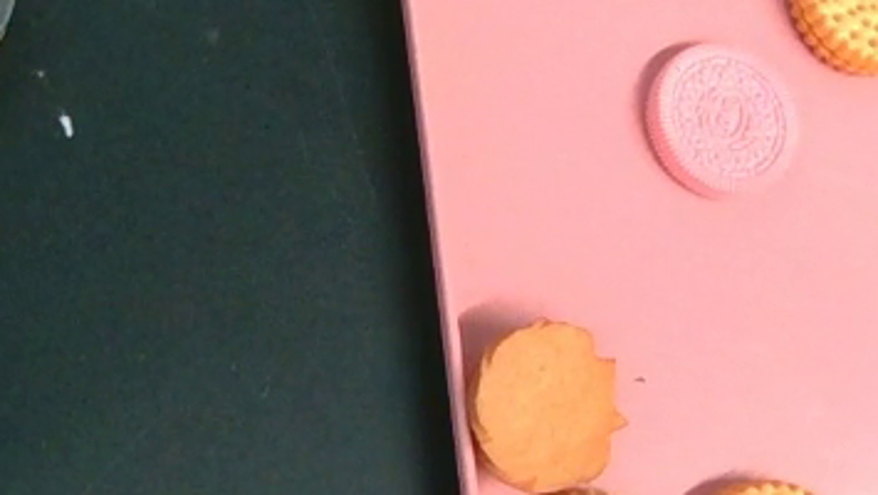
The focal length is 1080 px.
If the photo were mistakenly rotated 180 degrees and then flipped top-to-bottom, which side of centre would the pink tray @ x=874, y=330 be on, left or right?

left

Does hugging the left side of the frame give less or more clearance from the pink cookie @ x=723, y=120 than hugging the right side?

more

